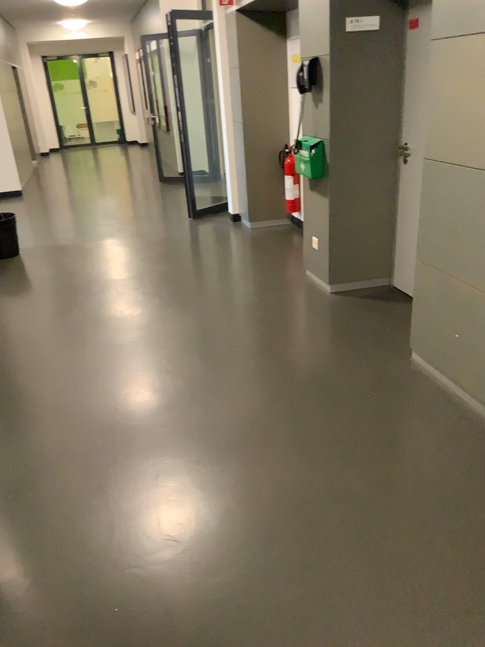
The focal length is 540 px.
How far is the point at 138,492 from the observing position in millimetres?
2150

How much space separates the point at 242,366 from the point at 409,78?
2.06 meters

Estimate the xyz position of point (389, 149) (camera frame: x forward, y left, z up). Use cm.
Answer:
(362, -100, 113)

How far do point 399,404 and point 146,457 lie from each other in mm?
1225

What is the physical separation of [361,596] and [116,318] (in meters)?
2.64

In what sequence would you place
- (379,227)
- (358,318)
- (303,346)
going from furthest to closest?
(379,227)
(358,318)
(303,346)

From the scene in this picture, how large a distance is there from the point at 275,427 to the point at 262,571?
32.0 inches

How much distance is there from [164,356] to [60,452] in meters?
0.95

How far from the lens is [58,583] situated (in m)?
1.78

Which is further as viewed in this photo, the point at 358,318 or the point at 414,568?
the point at 358,318

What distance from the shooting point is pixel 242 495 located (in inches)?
82.8

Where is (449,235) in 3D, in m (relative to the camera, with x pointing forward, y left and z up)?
(2.43, -0.95, 0.37)

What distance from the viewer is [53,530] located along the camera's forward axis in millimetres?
1993

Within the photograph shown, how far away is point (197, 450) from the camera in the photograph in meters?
2.38

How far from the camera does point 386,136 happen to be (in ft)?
11.8

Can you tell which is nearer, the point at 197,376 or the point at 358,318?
the point at 197,376

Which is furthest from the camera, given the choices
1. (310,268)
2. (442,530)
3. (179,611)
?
(310,268)

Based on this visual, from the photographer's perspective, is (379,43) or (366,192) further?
(366,192)

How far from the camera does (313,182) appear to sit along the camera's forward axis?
3775mm

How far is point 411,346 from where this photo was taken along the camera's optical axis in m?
2.88

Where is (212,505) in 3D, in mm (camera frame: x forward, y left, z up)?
(2061, 112, -728)

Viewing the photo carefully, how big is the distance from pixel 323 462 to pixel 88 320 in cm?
219

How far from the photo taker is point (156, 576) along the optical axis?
5.81 ft
